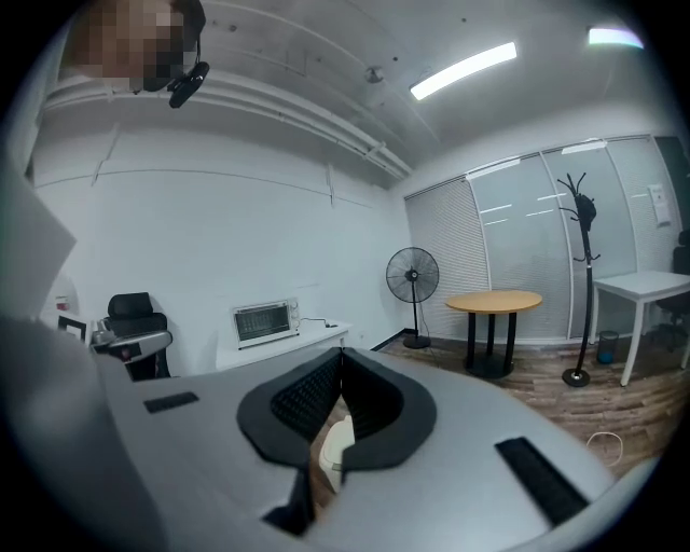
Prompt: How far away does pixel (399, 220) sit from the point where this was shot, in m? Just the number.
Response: 2.60

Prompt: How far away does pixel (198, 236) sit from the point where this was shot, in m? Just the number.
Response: 1.01

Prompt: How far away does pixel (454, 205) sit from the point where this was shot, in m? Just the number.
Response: 1.96

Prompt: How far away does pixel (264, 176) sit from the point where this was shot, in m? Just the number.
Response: 1.39

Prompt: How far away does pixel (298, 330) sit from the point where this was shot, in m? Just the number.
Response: 1.02

